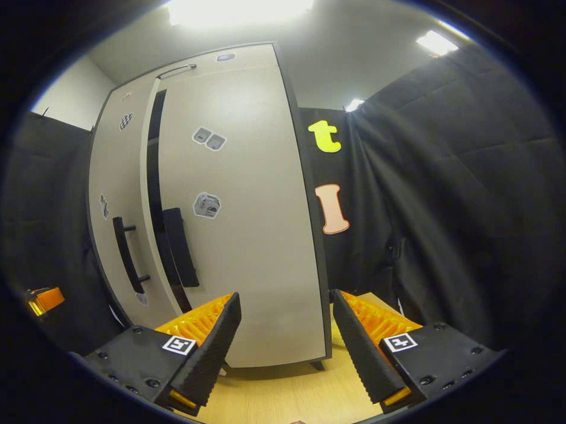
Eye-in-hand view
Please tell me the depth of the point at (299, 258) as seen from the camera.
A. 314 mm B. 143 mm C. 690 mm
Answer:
A.
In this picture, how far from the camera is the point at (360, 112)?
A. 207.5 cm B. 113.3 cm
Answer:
B.
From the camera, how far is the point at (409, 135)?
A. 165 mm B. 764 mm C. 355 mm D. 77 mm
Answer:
B.
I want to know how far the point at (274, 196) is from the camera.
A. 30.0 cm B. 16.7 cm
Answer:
A.
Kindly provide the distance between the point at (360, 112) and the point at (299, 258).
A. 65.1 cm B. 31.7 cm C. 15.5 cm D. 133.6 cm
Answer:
D.
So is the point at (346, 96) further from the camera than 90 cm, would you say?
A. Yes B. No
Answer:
A.
